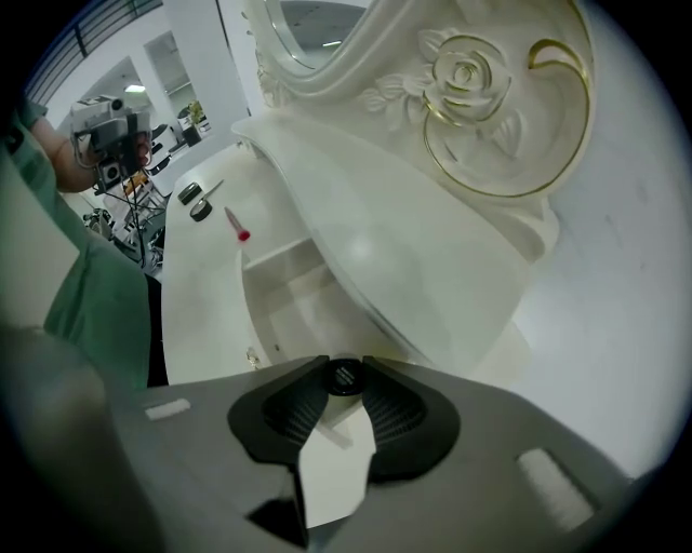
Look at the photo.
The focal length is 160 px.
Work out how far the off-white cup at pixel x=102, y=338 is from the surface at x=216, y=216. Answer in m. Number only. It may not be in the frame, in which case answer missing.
missing
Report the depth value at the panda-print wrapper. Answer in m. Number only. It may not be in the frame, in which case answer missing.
missing
